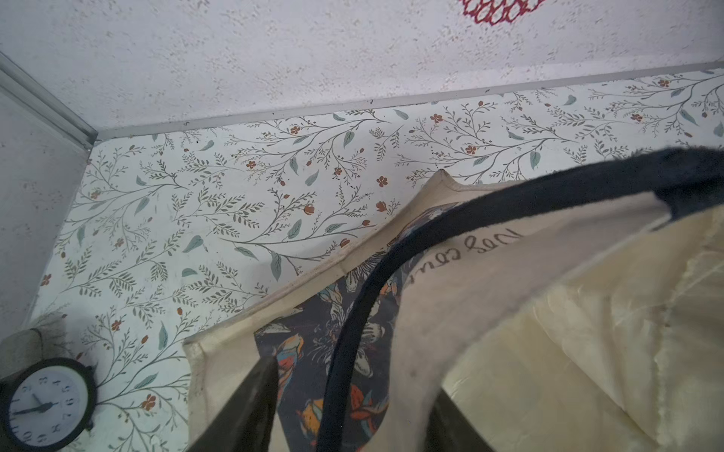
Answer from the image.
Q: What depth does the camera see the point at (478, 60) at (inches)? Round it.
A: About 17 in
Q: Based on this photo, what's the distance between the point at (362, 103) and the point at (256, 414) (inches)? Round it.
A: About 18 in
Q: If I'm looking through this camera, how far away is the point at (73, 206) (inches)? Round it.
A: About 16 in
